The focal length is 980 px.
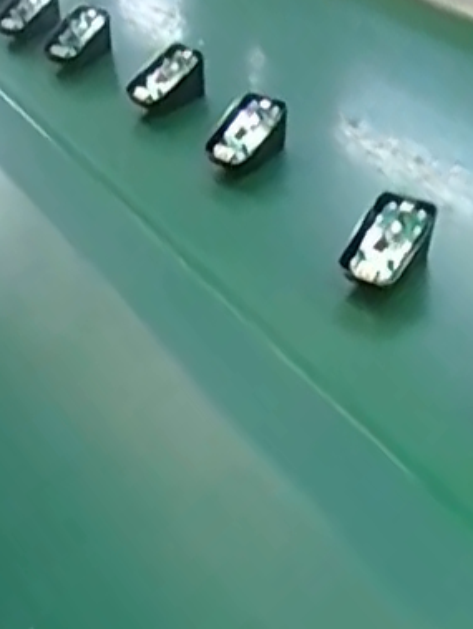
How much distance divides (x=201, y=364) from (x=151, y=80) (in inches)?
13.86

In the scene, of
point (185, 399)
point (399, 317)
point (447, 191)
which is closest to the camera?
point (185, 399)

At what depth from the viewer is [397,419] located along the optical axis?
22.28 inches

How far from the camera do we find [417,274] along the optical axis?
0.64 metres

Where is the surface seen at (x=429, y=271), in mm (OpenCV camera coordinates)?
(126, -28, 636)

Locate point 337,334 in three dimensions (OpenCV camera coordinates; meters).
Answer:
(0.064, 0.013, 0.616)

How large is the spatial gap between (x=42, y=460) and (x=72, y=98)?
0.50 metres

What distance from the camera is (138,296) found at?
610 millimetres

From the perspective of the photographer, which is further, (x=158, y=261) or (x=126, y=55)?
(x=126, y=55)

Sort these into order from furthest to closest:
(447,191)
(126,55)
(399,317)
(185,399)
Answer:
(126,55)
(447,191)
(399,317)
(185,399)

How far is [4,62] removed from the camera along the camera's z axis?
100.2 cm

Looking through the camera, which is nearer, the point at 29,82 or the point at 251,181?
the point at 251,181

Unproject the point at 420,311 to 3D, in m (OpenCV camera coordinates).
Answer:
(0.116, -0.002, 0.616)

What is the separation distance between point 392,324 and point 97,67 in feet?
1.57

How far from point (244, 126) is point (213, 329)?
24.7cm

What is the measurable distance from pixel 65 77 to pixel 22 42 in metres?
0.09

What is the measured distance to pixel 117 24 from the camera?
0.95 m

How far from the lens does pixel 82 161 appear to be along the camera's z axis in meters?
1.00

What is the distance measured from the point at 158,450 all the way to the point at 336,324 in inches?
5.78

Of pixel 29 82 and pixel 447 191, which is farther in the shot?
pixel 29 82

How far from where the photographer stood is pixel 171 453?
543mm

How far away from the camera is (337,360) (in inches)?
23.77

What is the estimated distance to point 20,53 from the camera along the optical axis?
3.316 ft
